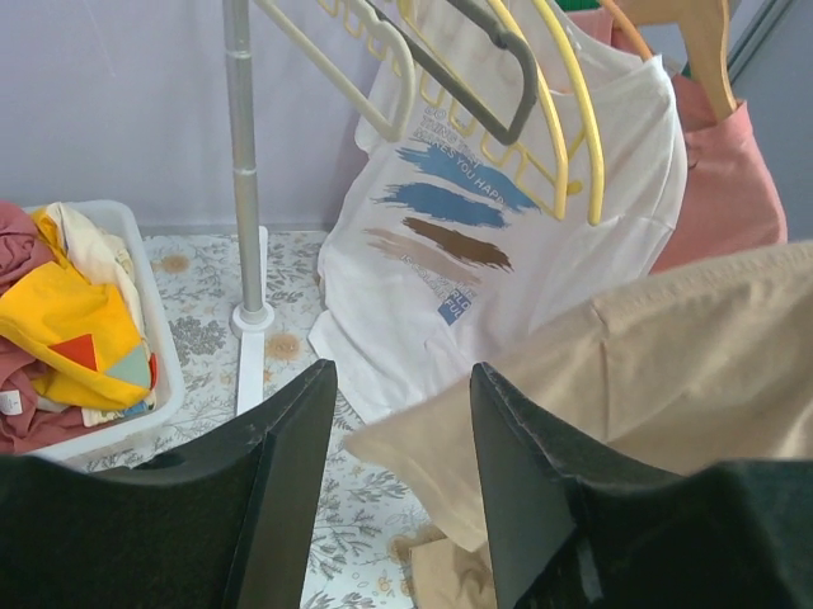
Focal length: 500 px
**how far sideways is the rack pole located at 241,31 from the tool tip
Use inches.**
left: 5.3 inches

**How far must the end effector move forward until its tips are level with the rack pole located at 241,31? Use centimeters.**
around 35.4 centimeters

